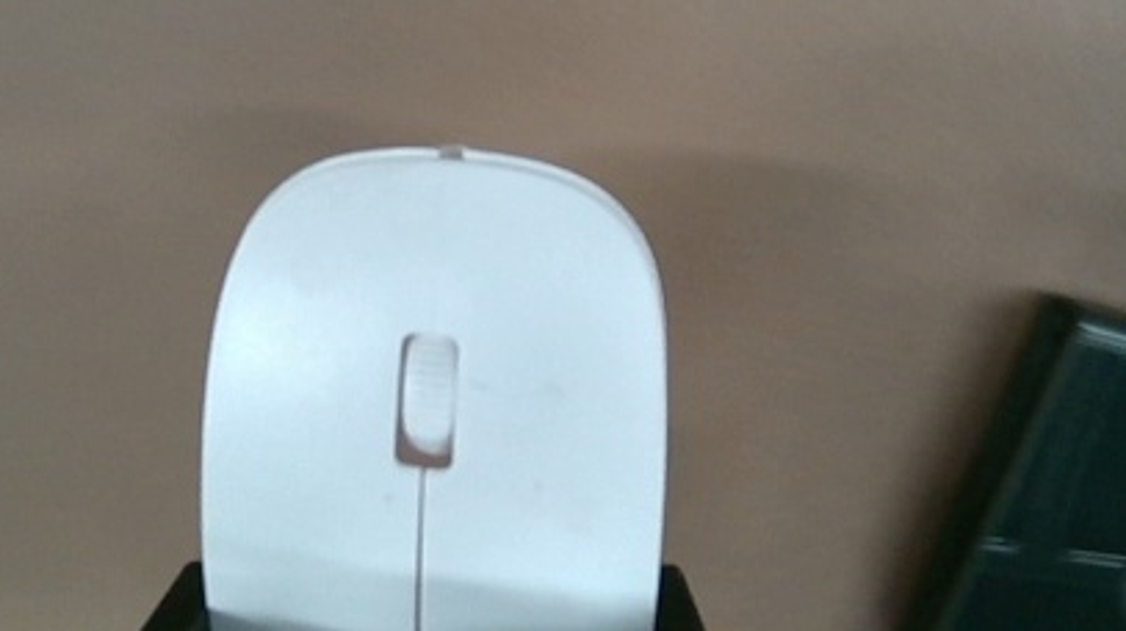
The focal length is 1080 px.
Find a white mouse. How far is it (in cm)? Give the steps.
Pixel: (438, 435)
Opposite edges: (202, 504), (660, 530)
Span in the image = √((660 - 202)² + (530 - 504)²) = 459 px
Actual span ≈ 5.4 cm
Distance from the camera = focal length · actual span / span in the image = 1080 · 5.4 / 459 = 12.7 cm
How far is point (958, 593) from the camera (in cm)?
18.7
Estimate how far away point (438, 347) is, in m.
0.12
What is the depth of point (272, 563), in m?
0.13
